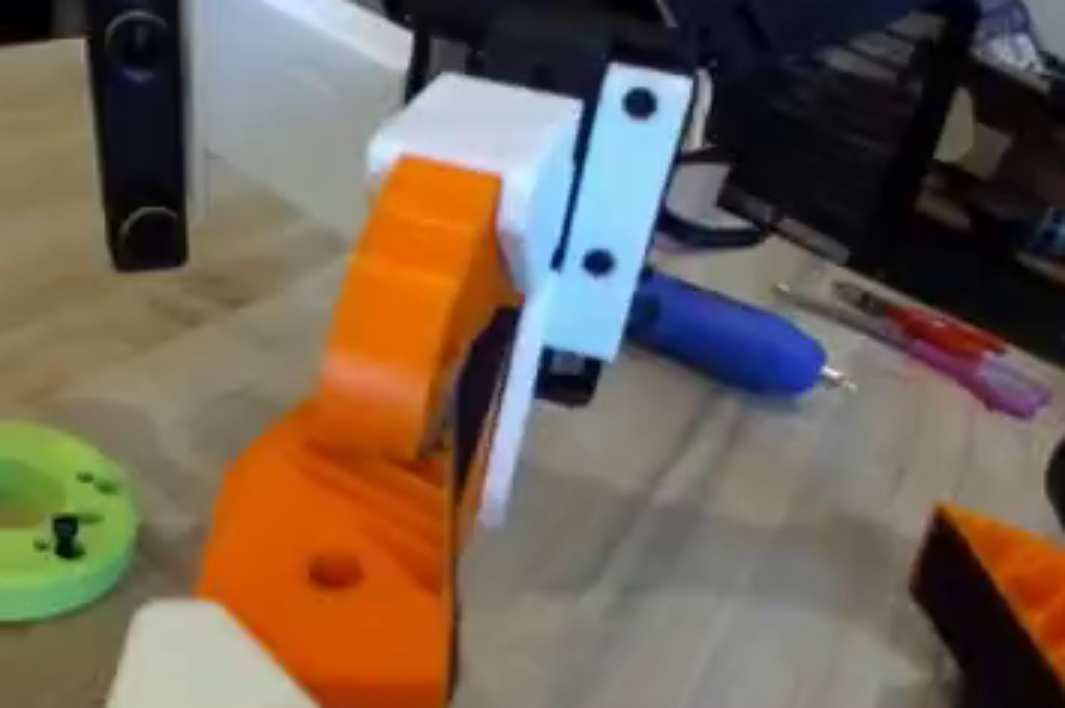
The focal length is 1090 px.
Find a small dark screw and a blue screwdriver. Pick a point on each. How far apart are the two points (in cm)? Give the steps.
Small dark screw: at (64, 526), depth ≈ 35.9 cm
Blue screwdriver: at (706, 331), depth ≈ 63.8 cm
Offset in the image plane ≈ 30.2 cm
Depth offset = 63.8 - 35.9 = 27.9 cm
Straight-line distance = √(offset in the image plane² + depth offset²) = √(30.2² + 27.9²) = 41.1 cm
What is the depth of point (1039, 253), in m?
1.802
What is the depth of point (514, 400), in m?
0.271
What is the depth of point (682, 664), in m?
0.438
